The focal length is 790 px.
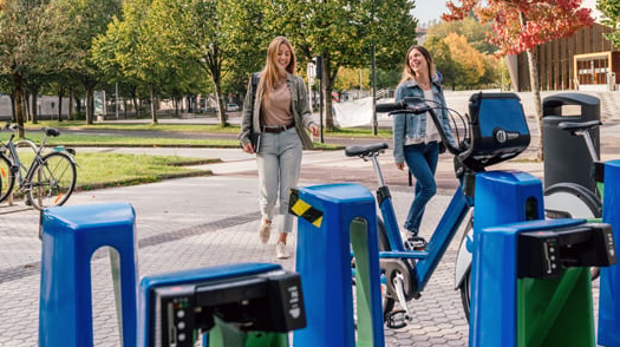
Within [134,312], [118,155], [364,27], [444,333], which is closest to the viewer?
[134,312]

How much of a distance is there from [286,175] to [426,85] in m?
1.65

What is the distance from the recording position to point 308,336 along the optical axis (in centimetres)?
299

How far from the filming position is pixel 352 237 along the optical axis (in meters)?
2.99

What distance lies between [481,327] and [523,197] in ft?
2.65

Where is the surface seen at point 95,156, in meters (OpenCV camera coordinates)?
(-5.38, -0.43, 19.99)

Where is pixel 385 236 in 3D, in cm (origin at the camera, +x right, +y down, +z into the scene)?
(46, 38, 472)

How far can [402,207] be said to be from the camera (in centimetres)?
1052

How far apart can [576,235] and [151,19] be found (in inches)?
1724

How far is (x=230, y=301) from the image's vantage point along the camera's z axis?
1915 mm

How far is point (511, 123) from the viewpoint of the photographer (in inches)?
159

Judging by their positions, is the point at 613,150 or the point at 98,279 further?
the point at 613,150

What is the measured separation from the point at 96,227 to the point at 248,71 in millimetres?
51883

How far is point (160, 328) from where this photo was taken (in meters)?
1.88

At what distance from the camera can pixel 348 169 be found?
16449 millimetres

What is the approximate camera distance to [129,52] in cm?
4962

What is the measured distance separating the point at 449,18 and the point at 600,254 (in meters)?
16.1

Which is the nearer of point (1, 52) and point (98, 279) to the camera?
point (98, 279)

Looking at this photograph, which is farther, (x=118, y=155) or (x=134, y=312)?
(x=118, y=155)

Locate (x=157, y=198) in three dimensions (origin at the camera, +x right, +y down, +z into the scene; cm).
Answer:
(-232, 39, 1213)

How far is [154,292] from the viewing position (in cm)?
190

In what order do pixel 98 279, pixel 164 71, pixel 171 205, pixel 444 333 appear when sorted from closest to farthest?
1. pixel 444 333
2. pixel 98 279
3. pixel 171 205
4. pixel 164 71

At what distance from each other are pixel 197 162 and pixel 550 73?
57303mm
